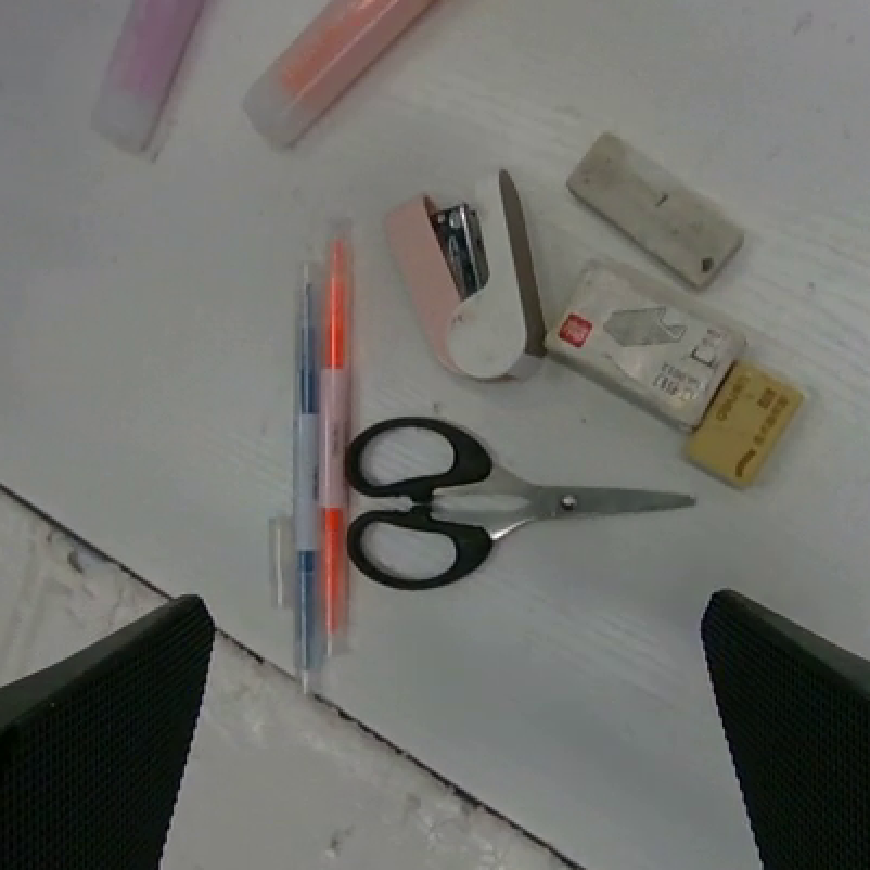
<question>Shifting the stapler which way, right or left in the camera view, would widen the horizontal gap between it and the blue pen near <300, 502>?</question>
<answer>right</answer>
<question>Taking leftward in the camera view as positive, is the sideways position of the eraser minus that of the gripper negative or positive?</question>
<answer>negative</answer>
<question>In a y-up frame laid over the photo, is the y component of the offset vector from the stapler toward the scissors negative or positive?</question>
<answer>negative</answer>
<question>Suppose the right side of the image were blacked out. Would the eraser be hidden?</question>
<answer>yes</answer>
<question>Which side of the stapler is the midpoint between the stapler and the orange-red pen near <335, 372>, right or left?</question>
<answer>left</answer>
